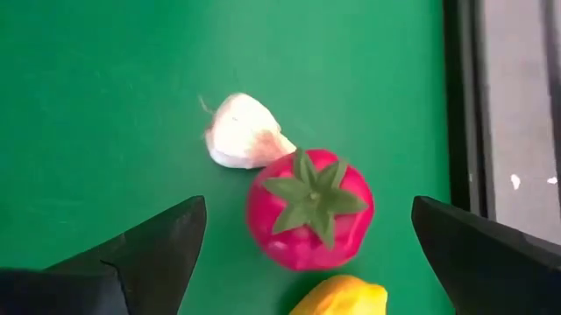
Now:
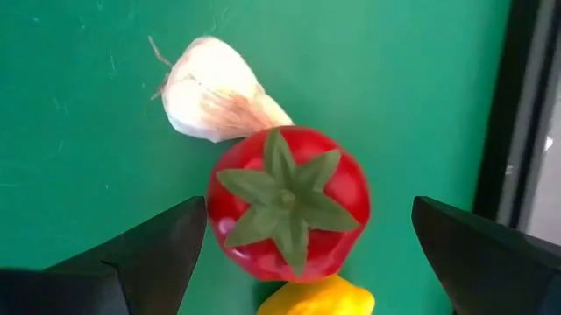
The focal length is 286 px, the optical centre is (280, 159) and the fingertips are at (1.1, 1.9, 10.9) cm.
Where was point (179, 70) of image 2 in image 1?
[224, 115]
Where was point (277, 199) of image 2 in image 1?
[307, 197]
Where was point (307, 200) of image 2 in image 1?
[328, 196]
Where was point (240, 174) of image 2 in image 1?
[277, 181]
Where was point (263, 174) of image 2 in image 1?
[295, 180]
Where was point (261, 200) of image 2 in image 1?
[296, 199]
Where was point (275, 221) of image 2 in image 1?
[307, 213]
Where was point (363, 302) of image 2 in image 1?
[378, 292]
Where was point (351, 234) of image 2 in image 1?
[363, 214]
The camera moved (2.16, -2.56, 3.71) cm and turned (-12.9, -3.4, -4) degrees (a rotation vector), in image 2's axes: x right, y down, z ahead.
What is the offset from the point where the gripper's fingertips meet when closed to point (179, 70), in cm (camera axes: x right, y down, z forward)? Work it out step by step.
Match in image 1: (224, 115)
Lens distortion: small
With the camera's turn undone = (224, 115) rotated by (12.9, 3.4, 4) degrees = (244, 43)
Shift in x = 244 − 179 = 65 px
Pixels from centre = 244 − 280 = -36 px
Depth = (focal length × move right − pixels from centre × move ahead) / shift = (286 × 2.16 − (-36) × 3.71) / 65 = (617.76 − (-133.56)) / 65 = 751.32 / 65 = 11.6 cm
Right of the camera = (x − centre x) × depth / focal length = (179 − 280) × 11.6 / 286 = -4.1 cm
Down from the camera = (y − centre y) × depth / focal length = (70 − 159) × 11.6 / 286 = -3.6 cm
Offset = (right, down, depth) − fingertips = (-4.1, -3.6, 11.6) − (1.1, 1.9, 10.9) = (-5.2, -5.5, 0.7) cm
If I closed now, would that point be between the fingertips? no
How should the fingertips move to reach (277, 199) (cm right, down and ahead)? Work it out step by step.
Match in image 1: (307, 197)
Lens distortion: small
With the camera's turn undone = (307, 197) rotated by (12.9, 3.4, 4) degrees = (324, 135)
Shift in y = 135 − 199 = -64 px
Pixels from centre = 135 − 159 = -24 px
Depth = (focal length × move down − pixels from centre × move ahead) / shift = (286 × (-2.56) − (-24) × 3.71) / (-64) = (-732.16 − (-89.04)) / (-64) = -643.12 / (-64) = 10.0 cm
Right of the camera = (x − centre x) × depth / focal length = (277 − 280) × 10.0 / 286 = -0.1 cm
Down from the camera = (y − centre y) × depth / focal length = (199 − 159) × 10.0 / 286 = 1.4 cm
Offset = (right, down, depth) − fingertips = (-0.1, 1.4, 10.0) − (1.1, 1.9, 10.9) = (-1.2, -0.5, -0.9) cm
If I closed now, would that point be between the fingertips? yes
